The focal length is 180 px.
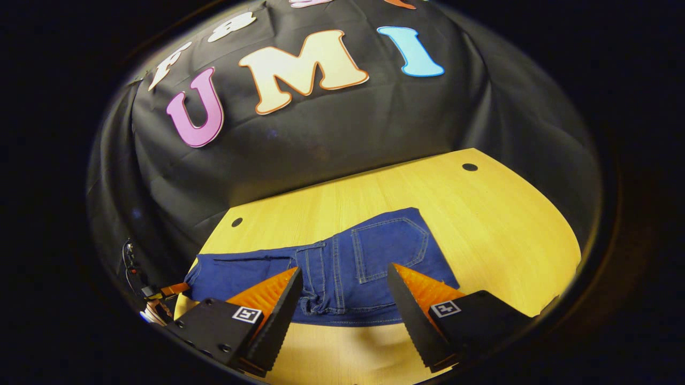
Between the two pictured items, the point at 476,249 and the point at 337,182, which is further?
the point at 337,182

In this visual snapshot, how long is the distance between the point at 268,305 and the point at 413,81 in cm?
67.7

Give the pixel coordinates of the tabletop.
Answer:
(497, 230)

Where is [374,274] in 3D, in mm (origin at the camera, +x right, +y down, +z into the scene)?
(47, 128, 225)

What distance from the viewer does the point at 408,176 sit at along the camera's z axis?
533mm

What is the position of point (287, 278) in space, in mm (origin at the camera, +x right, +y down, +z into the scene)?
(-45, 76, 120)

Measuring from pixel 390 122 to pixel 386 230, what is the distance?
42.0 centimetres

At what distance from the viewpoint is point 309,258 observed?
1.000ft

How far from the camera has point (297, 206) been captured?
55.7 cm

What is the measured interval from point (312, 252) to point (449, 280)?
251mm

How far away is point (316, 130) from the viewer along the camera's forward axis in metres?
0.51

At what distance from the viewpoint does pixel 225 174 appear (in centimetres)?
55.2

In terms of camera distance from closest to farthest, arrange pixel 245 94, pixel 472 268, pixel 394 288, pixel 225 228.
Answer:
pixel 394 288 → pixel 472 268 → pixel 245 94 → pixel 225 228

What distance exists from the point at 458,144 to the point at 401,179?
0.36 m

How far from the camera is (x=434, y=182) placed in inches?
18.50

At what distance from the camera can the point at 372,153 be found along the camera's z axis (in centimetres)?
57.7

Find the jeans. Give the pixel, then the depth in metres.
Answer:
(342, 267), 0.253 metres

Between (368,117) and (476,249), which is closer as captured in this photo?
(476,249)

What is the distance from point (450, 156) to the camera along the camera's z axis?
0.57m
